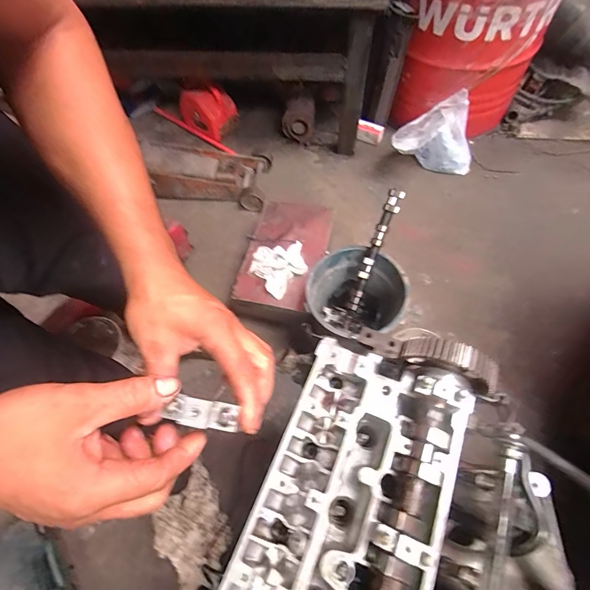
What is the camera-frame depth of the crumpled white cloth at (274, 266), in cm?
104.5
